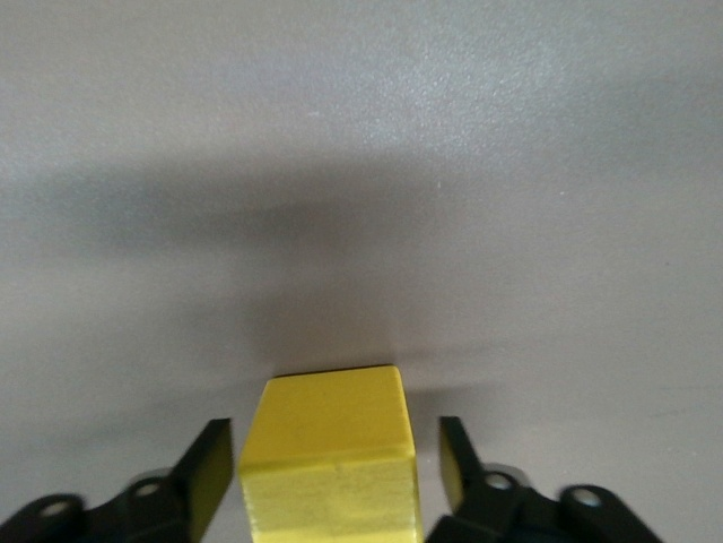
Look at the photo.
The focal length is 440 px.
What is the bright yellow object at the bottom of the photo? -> A block
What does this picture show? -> A yellow block sits between two black gripper fingers, against a plain grey surface with soft shadows.
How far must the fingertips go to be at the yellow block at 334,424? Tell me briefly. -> Estimated at 1.4 inches.
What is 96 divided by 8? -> 96 divided by 8 is 12.
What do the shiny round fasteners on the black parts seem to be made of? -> Metal
